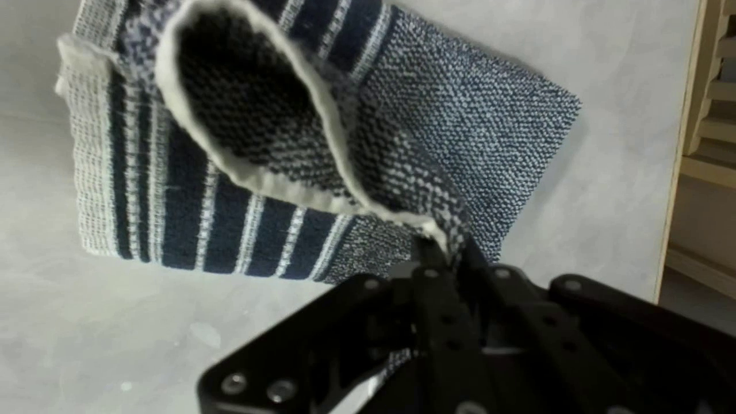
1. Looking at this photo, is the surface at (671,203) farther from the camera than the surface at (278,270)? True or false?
true
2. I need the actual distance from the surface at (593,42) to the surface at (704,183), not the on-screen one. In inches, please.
25.7 inches or so.
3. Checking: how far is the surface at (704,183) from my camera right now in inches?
29.5 inches.
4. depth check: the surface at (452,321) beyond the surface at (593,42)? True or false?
false
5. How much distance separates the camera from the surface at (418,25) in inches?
8.6 inches or so.
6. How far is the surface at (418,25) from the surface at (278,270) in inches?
About 5.9 inches apart.
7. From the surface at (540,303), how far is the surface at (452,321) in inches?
Looks like 1.0 inches.
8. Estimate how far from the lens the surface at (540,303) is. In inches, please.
Estimated at 4.1 inches.
